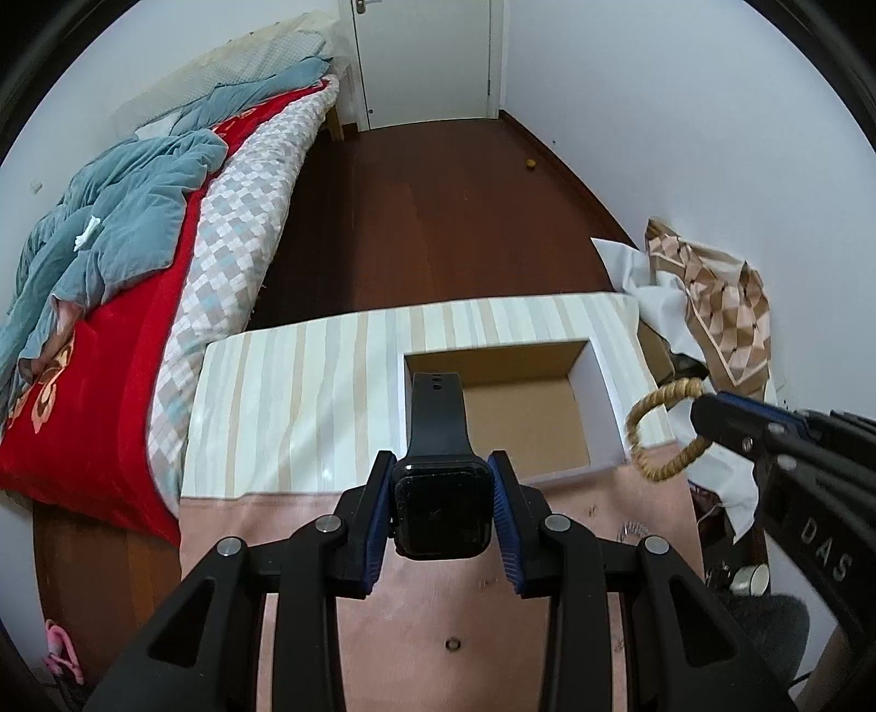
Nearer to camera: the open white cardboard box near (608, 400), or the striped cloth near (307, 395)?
The open white cardboard box, it seems.
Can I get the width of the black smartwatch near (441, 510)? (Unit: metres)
Maybe 0.029 metres.
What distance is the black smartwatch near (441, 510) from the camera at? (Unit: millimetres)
The depth is 101 millimetres.
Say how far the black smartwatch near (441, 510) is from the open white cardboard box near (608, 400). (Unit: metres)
Around 0.218 metres.
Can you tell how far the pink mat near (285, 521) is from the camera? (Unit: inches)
It's about 11.0 inches away.
